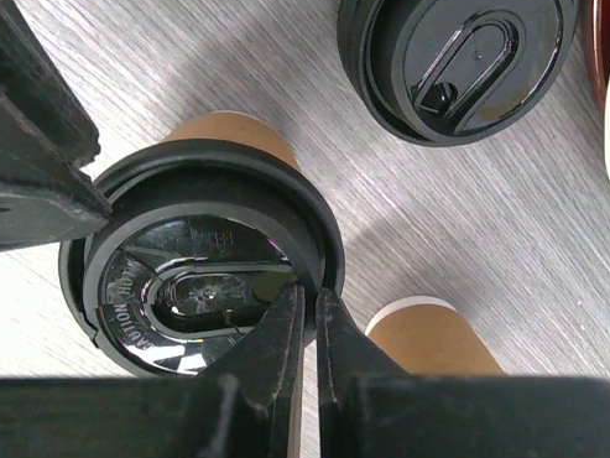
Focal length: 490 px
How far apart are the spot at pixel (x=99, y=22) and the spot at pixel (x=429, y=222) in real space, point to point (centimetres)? Approximately 18.2 centimetres
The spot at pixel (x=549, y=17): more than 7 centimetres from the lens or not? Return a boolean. True
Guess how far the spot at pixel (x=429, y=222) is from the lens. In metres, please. Approximately 0.258 metres
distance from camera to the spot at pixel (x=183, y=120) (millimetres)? Approximately 227 millimetres
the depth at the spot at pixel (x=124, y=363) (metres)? Approximately 0.154 metres
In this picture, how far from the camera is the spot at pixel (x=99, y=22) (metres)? Approximately 0.206 metres
